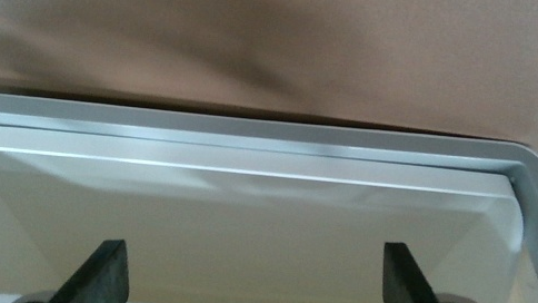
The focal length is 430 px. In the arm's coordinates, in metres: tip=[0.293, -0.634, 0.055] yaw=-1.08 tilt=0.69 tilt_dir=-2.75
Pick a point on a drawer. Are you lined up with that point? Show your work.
Drawer: at (258, 154)
Where the gripper would land, going straight down: (266, 182)
Gap right in the image ≈ -0.004 m
Gap up in the image ≈ 0.011 m
Image right, in the arm's axes = (cos(yaw), sin(yaw)) = (cos(-1.08), sin(-1.08)) = (0.471, -0.882)
Image up, in the arm's axes = (-sin(yaw), cos(yaw)) = (0.882, 0.471)
Move = gap right * image right + gap up * image up = -0.004 * (0.471, -0.882) + 0.011 * (0.882, 0.471) = (0.008, 0.009) m
New position = tip + move = (0.293, -0.634) + (0.008, 0.009) = (0.301, -0.625) m
Distance to move = sqrt(0.008^2 + 0.009^2) = 0.012 m
Lined up (within 0.02 m)? 0.012 < 0.02, so yes
